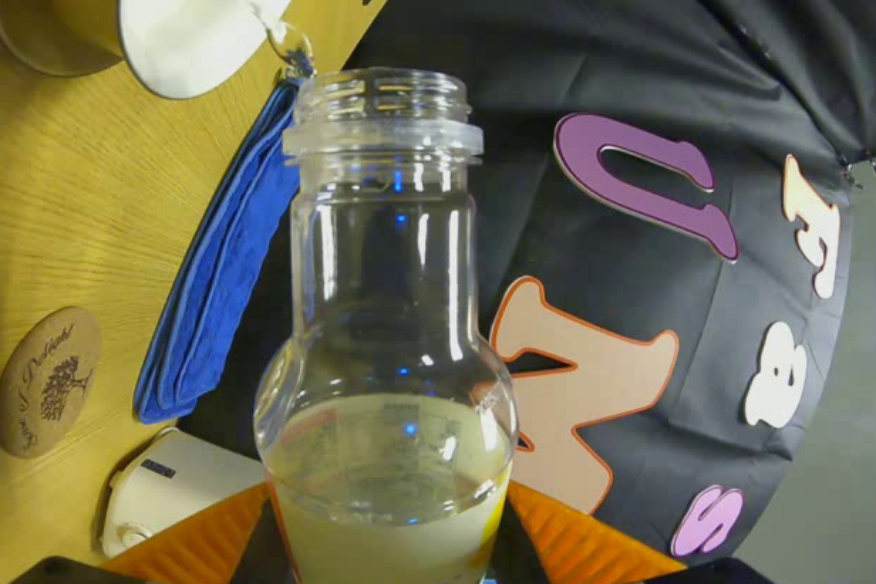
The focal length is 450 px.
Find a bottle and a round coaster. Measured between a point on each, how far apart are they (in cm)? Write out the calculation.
Bottle: pixel (386, 395), depth ≈ 8.9 cm
Round coaster: pixel (63, 355), depth ≈ 21.3 cm
Difference in the image plane ≈ 19.6 cm
Depth difference = 21.3 - 8.9 = 12.4 cm
Distance = √(difference in the image plane² + depth difference²) = √(19.6² + 12.4²) = 23.2 cm
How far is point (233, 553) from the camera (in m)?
0.087
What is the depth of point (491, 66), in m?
0.615
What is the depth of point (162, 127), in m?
0.235
